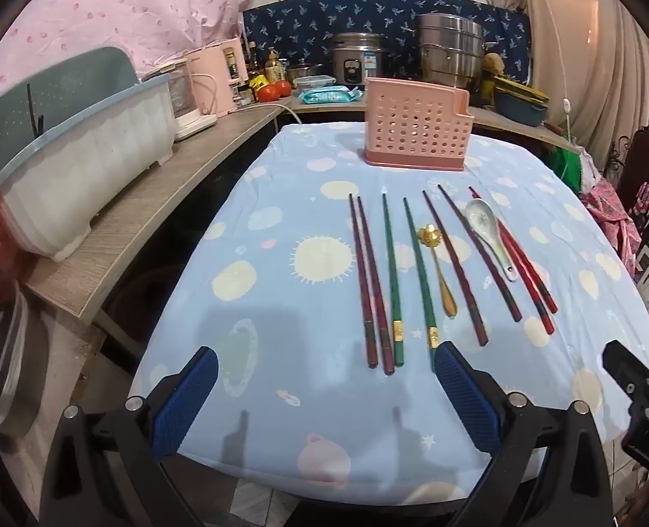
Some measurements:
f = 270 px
depth of the surface at (160, 267) - 58.1 cm
camera depth of the surface at (546, 226) - 29.9 cm
the surface at (167, 184) depth - 35.6 cm
depth to the surface at (171, 418) - 6.5 cm
